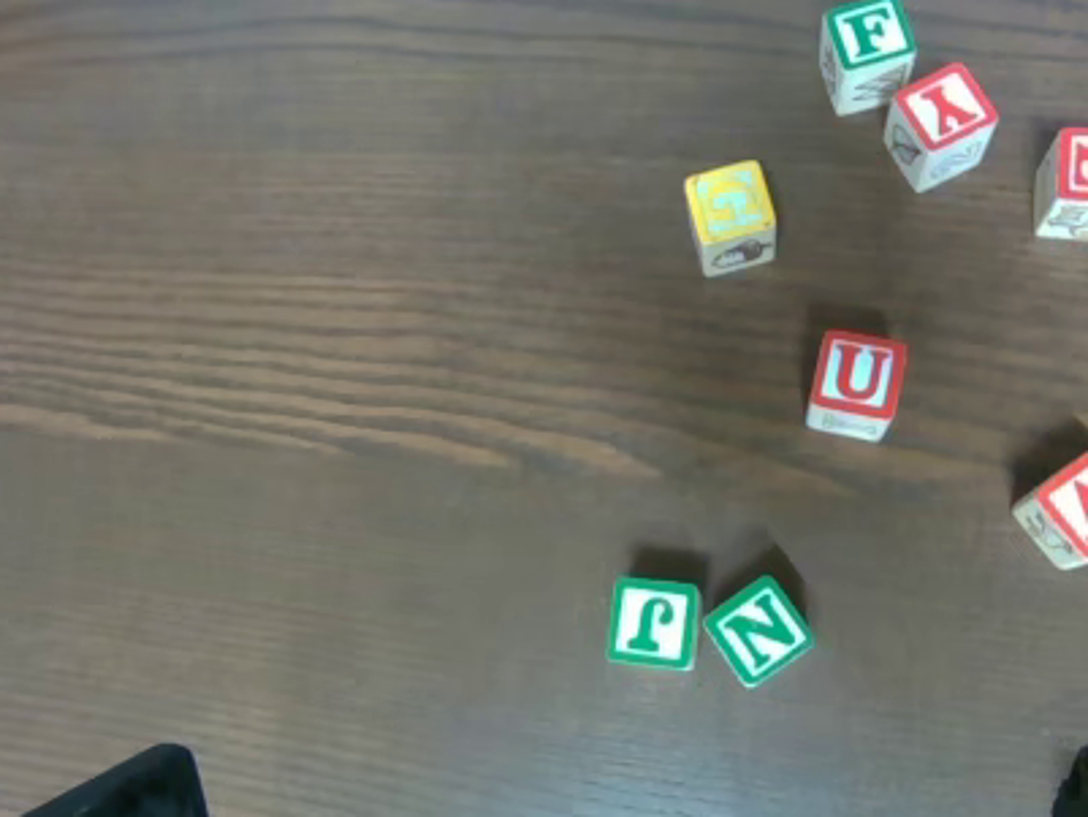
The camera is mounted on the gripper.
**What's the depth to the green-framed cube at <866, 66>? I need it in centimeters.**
around 34.8 centimeters

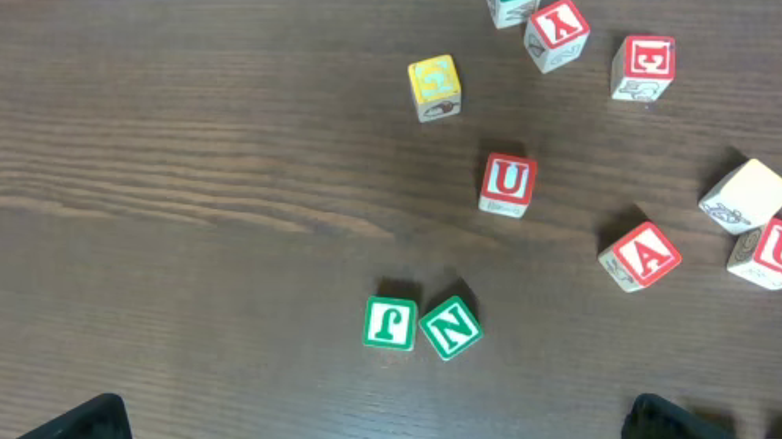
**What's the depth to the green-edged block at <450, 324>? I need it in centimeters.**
around 30.9 centimeters

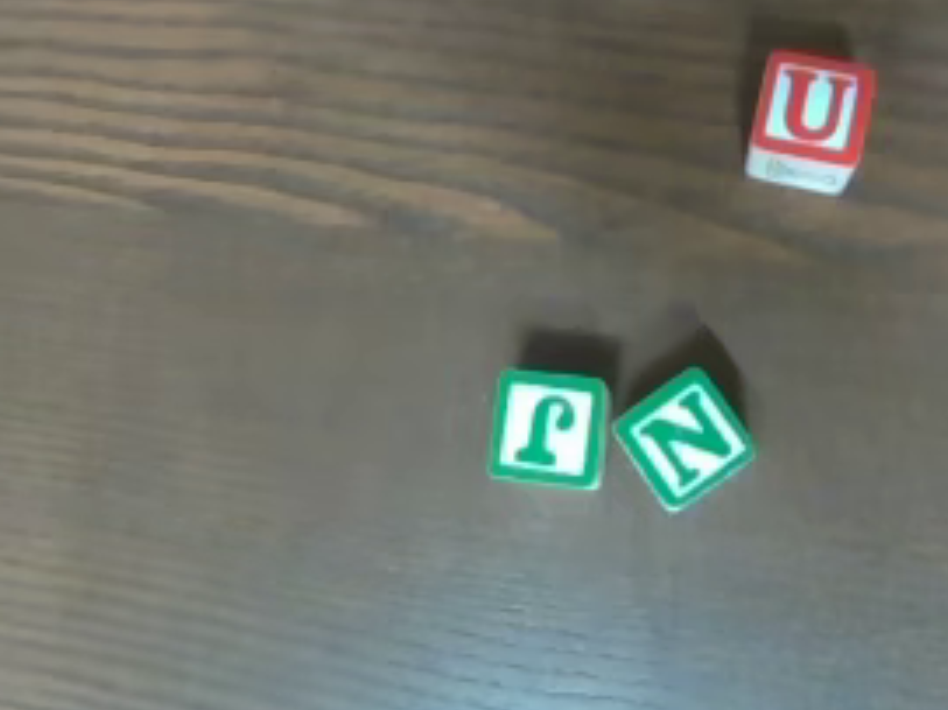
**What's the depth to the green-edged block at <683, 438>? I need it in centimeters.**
around 30.8 centimeters

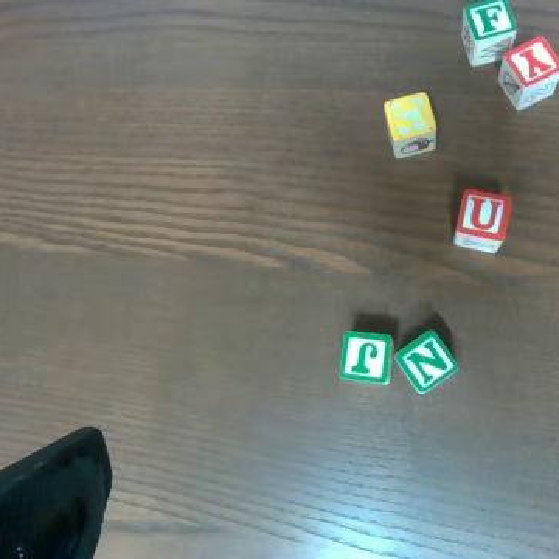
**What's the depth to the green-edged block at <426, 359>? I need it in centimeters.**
around 30.9 centimeters

